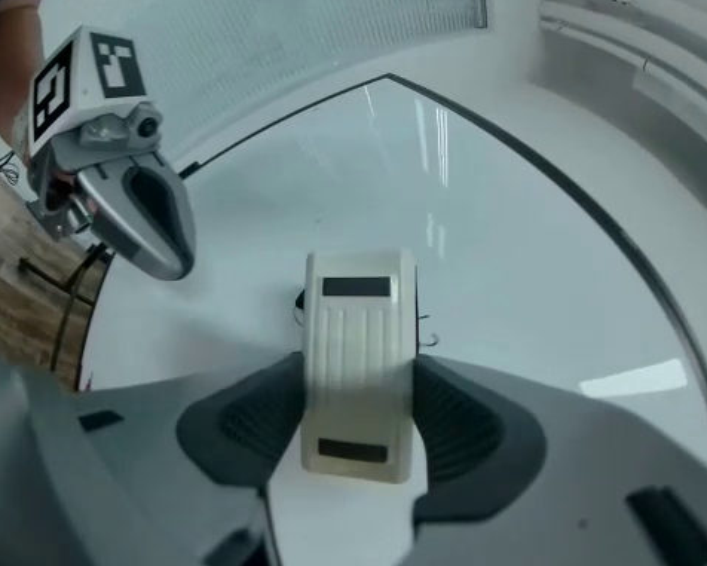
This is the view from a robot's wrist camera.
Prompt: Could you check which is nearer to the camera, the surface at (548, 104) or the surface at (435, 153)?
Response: surface at (435, 153)

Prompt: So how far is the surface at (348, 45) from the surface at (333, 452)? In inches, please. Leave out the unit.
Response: 42.1

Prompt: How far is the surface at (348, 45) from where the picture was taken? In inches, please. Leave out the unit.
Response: 22.0

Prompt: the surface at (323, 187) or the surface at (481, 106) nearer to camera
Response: surface at (323, 187)

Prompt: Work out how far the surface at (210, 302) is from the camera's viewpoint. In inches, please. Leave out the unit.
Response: 10.2

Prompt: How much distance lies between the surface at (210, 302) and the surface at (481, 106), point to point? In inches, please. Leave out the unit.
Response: 45.4

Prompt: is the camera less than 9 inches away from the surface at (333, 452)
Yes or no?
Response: Yes

